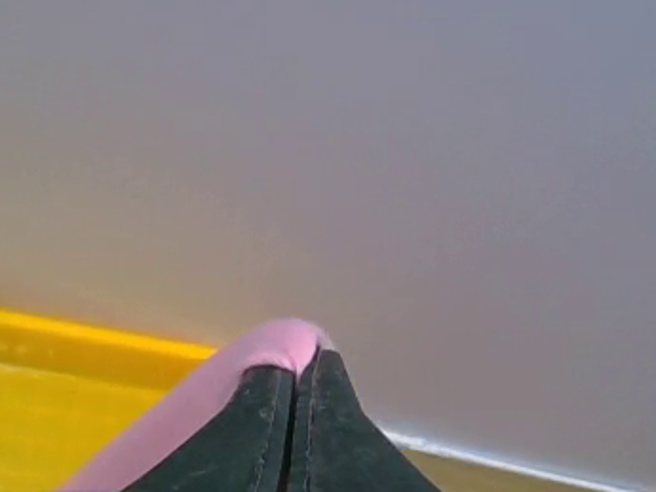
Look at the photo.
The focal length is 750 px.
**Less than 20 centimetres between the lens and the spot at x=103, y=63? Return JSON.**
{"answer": false}

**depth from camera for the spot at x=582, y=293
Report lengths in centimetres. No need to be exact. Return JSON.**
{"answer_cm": 49}

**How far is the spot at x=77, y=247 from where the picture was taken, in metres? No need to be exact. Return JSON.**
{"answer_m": 0.50}

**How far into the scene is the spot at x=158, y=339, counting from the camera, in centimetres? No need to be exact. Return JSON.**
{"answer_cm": 57}

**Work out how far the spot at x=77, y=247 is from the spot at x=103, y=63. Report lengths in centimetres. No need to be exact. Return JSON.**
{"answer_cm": 17}

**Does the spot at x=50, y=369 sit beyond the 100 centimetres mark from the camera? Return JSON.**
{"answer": false}

